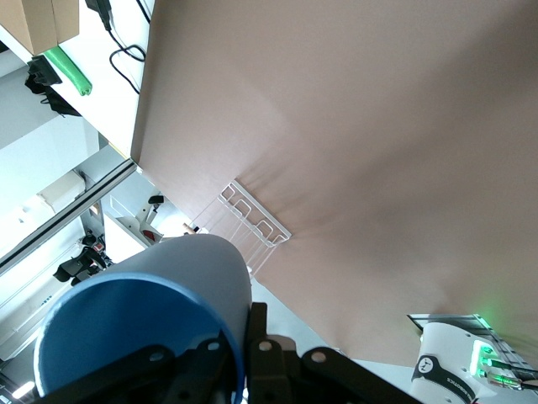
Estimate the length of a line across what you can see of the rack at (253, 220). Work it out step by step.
Physical size ≈ 26.4 cm
Edge pixels: (212, 202), (268, 257)
Apparent size = √((268 − 212)² + (257 − 202)²) = 78 px
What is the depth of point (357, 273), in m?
0.862
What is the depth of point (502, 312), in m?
0.648
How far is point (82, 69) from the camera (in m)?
0.979
